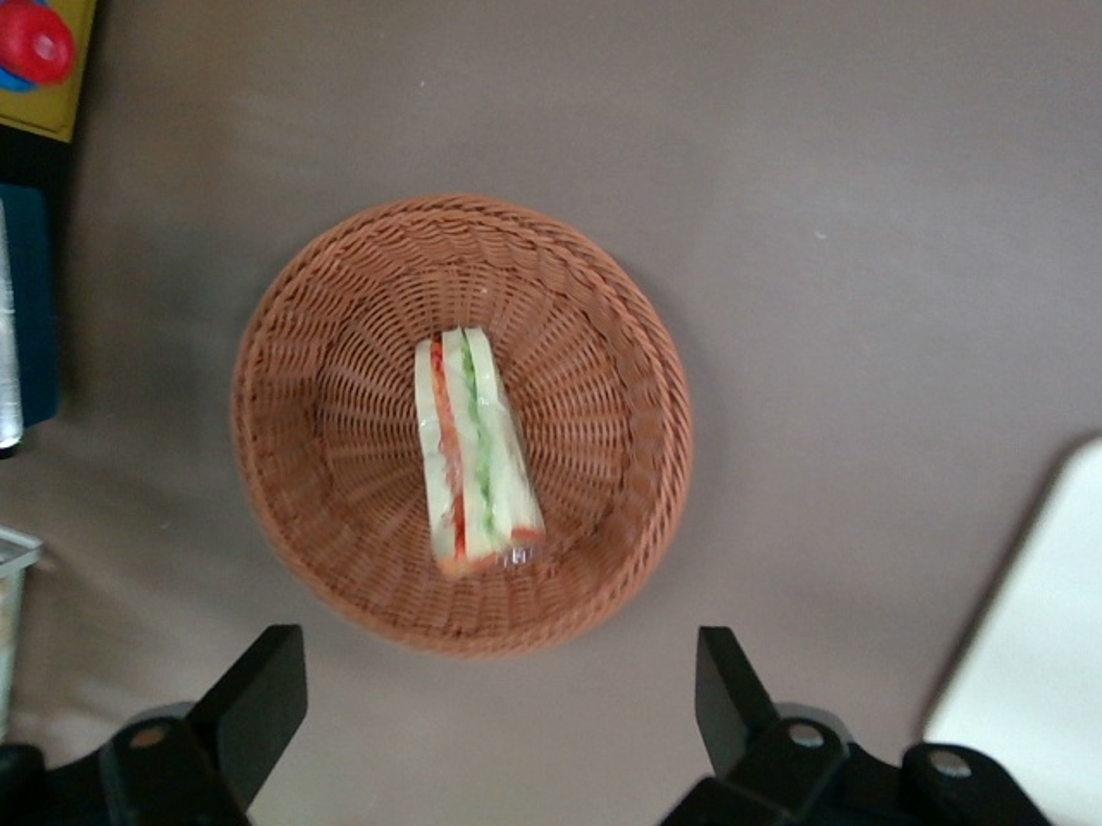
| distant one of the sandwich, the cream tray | The cream tray. |
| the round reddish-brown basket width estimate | 29.0 cm. |
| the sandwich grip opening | 5.8 cm. |
